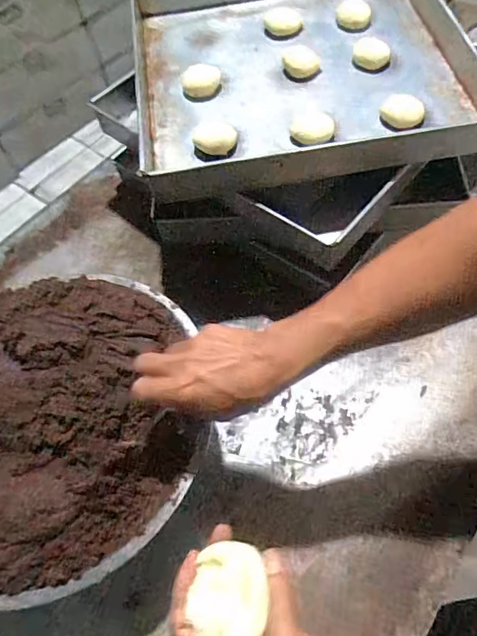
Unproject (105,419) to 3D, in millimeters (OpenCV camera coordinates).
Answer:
(-134, 102, 542)

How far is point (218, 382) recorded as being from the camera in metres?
0.447

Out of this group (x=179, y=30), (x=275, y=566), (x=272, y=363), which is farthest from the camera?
(x=179, y=30)

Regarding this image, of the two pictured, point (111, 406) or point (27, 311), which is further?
point (27, 311)

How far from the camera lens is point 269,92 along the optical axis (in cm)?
72.3

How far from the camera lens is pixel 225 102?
2.360ft

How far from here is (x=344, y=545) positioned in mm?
580

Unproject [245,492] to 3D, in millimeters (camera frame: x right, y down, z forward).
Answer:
(11, 207, 622)

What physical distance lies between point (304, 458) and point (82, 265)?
46.4cm

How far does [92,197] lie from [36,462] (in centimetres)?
51.0

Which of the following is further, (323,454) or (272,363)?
(323,454)

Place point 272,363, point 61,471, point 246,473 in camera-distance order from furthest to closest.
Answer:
1. point 246,473
2. point 61,471
3. point 272,363

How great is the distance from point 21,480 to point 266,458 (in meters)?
0.273

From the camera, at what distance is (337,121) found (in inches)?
26.12

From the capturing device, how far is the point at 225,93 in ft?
2.376

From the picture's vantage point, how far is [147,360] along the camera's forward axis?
48.9cm

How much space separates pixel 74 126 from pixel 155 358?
183.1 cm

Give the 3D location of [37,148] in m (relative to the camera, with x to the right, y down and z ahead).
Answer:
(-0.779, -0.669, 1.994)

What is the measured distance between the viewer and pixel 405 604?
55.1cm

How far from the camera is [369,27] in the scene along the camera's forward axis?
0.760 meters

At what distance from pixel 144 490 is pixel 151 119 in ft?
1.585

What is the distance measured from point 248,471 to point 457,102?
58.1cm
